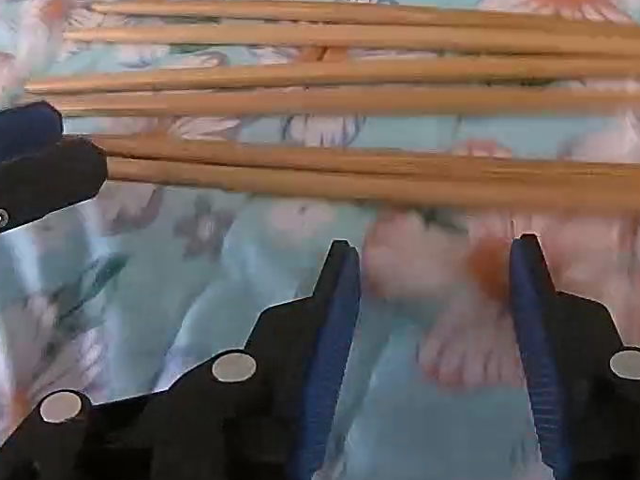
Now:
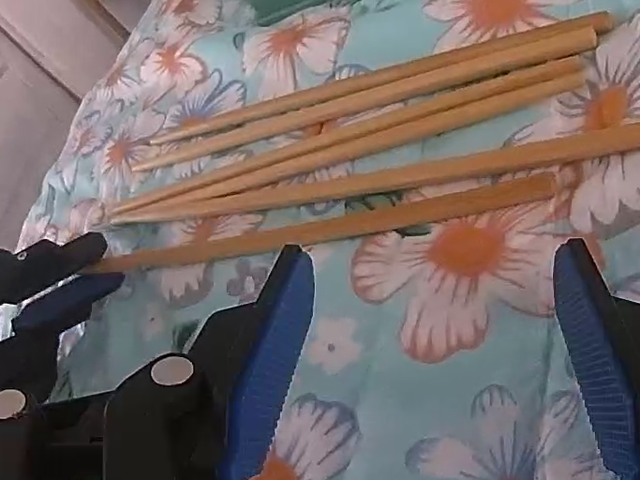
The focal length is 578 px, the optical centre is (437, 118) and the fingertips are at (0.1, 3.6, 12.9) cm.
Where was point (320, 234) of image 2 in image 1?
[316, 188]
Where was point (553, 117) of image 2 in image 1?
[626, 131]
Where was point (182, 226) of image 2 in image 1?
[119, 126]
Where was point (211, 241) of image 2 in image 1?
[155, 154]
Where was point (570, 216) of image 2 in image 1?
[637, 250]
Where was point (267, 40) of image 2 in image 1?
out of view
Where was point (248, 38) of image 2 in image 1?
out of view
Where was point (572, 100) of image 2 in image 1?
out of view
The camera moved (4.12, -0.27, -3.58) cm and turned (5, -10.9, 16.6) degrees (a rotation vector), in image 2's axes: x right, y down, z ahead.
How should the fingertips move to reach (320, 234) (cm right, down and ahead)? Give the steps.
In image 1: (316, 188)
Lens distortion: small
Without the rotation = (316, 188) rotated by (-5, 10.9, -16.6) degrees = (457, 254)
Shift in x = 457 − 320 = 137 px
Pixels from centre = 457 − 437 = 20 px
Depth = (focal length × move right − pixels from centre × move ahead) / shift = (578 × 4.12 − 20 × (-3.58)) / 137 = (2381.36 − (-71.6)) / 137 = 2452.96 / 137 = 17.9 cm
Right of the camera = (x − centre x) × depth / focal length = (320 − 437) × 17.9 / 578 = -3.6 cm
Down from the camera = (y − centre y) × depth / focal length = (234 − 118) × 17.9 / 578 = 3.6 cm
Offset = (right, down, depth) − fingertips = (-3.6, 3.6, 17.9) − (0.1, 3.6, 12.9) = (-3.7, 0.0, 5.0) cm
Between the fingers? no
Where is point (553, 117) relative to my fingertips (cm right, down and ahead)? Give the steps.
In image 1: (626, 131)
Lens distortion: small
Without the rotation = (626, 131) rotated by (-5, 10.9, -16.6) degrees = (759, 108)
Shift in x = 759 − 553 = 206 px
Pixels from centre = 759 − 437 = 322 px
Depth = (focal length × move right − pixels from centre × move ahead) / shift = (578 × 4.12 − 322 × (-3.58)) / 206 = (2381.36 − (-1152.76)) / 206 = 3534.12 / 206 = 17.2 cm
Right of the camera = (x − centre x) × depth / focal length = (553 − 437) × 17.2 / 578 = 3.5 cm
Down from the camera = (y − centre y) × depth / focal length = (117 − 118) × 17.2 / 578 = 0.0 cm
Offset = (right, down, depth) − fingertips = (3.5, 0.0, 17.2) − (0.1, 3.6, 12.9) = (3.4, -3.6, 4.3) cm
Between the fingers? no
